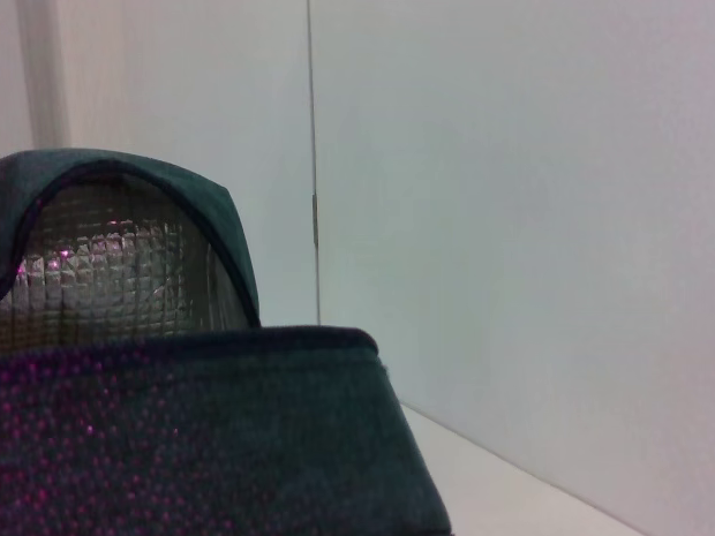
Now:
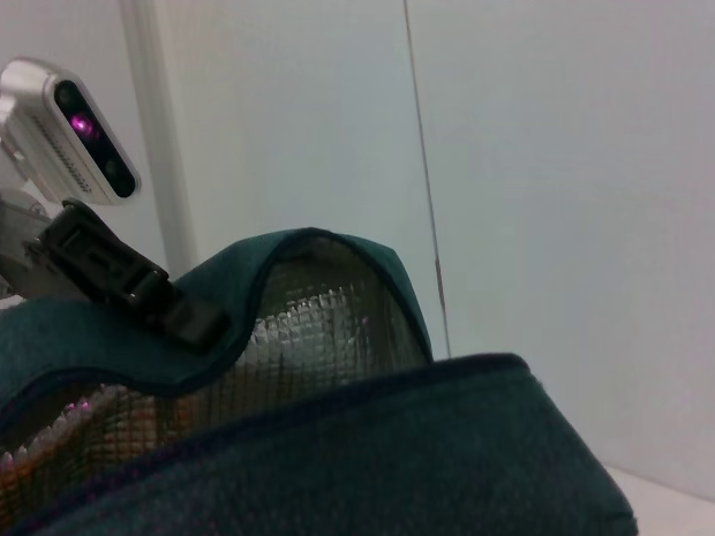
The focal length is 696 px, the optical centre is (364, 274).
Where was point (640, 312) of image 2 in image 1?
[511, 281]
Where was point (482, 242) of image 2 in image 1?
[358, 180]
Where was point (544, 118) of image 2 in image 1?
[437, 44]
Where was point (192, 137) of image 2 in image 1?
[63, 14]
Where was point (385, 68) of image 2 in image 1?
out of view
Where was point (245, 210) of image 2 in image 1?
[115, 107]
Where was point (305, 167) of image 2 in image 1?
[179, 66]
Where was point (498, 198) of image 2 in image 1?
[379, 133]
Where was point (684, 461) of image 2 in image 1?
[536, 442]
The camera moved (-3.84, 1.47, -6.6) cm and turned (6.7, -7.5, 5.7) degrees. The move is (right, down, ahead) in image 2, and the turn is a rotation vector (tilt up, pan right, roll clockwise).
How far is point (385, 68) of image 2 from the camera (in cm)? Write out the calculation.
Match in image 1: out of view, so can't triangulate
Estimated depth: about 64.7 cm
